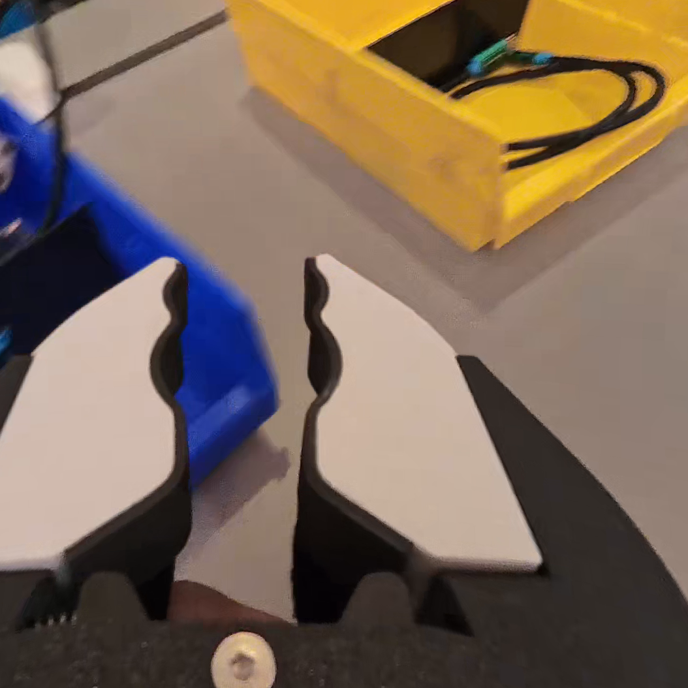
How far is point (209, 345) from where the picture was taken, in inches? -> 10.7 in
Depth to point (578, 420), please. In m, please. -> 0.298 m
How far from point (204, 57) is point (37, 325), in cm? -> 33.1 cm
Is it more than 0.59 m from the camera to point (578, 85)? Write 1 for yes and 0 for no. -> 0
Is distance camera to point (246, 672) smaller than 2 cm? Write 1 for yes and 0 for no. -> 0
